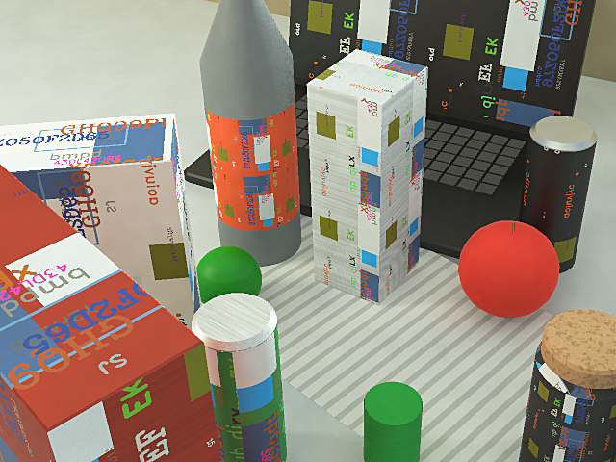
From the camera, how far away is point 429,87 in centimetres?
98.5

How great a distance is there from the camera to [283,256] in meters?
0.804

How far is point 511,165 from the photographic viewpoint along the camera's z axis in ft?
2.963

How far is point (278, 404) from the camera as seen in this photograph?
1.899 ft

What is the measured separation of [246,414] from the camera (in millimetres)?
561

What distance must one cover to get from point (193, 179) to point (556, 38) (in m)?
0.396

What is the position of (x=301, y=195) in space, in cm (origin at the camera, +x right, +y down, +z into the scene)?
(-0.6, -3.4, 87.1)

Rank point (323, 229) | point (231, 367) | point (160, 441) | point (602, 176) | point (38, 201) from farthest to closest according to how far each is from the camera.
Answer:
point (602, 176)
point (323, 229)
point (231, 367)
point (38, 201)
point (160, 441)

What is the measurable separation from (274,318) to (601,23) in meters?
0.677

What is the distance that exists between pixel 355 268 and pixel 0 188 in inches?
15.27

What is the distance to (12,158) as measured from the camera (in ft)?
1.899

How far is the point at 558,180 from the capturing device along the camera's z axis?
2.345 ft

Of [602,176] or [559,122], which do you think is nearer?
[559,122]

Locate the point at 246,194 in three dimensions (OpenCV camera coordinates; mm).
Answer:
(-52, -31, 757)

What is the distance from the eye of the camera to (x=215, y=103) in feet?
2.348

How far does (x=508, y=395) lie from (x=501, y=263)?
101 mm

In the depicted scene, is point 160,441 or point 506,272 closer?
point 160,441
